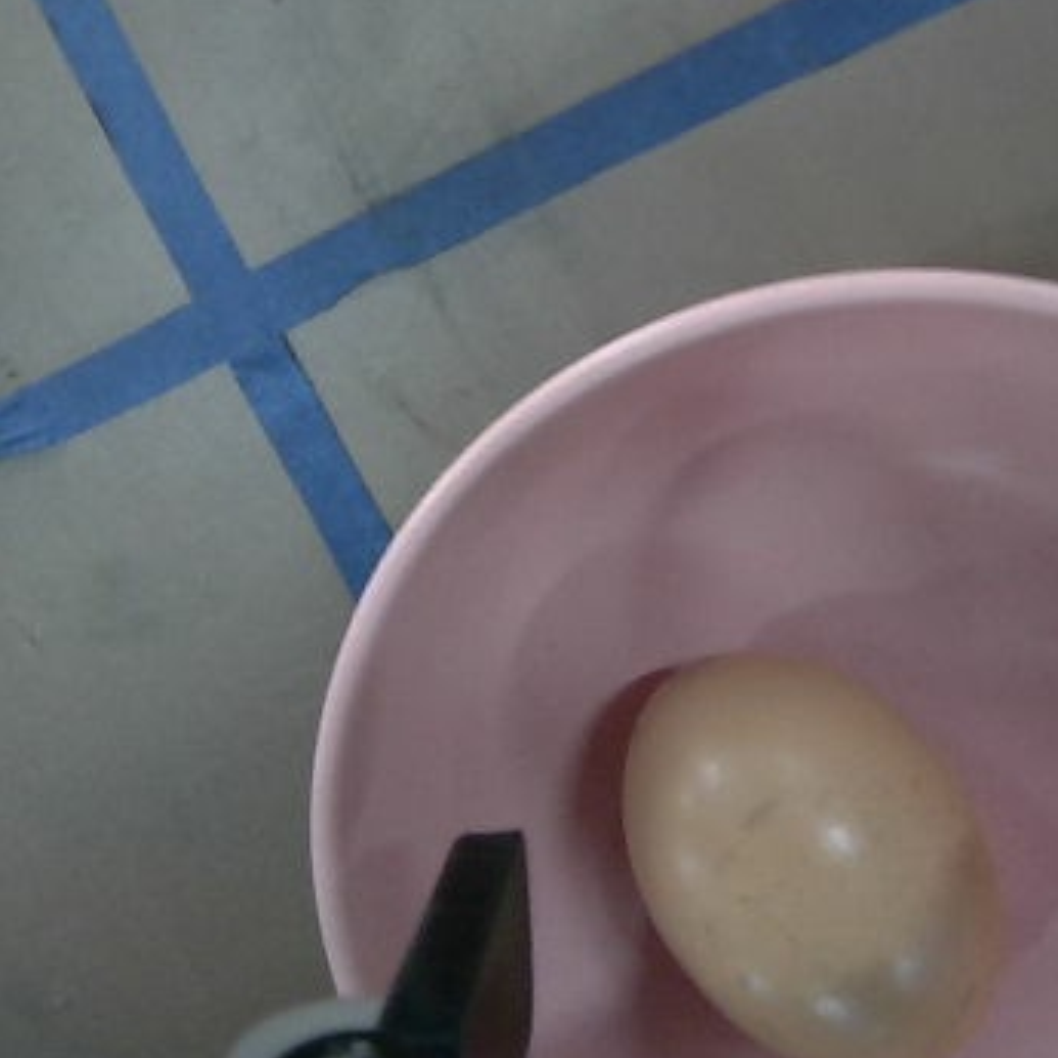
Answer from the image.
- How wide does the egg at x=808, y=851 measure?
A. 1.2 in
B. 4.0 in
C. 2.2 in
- C. 2.2 in
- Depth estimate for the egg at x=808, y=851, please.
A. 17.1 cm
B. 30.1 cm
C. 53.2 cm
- A. 17.1 cm
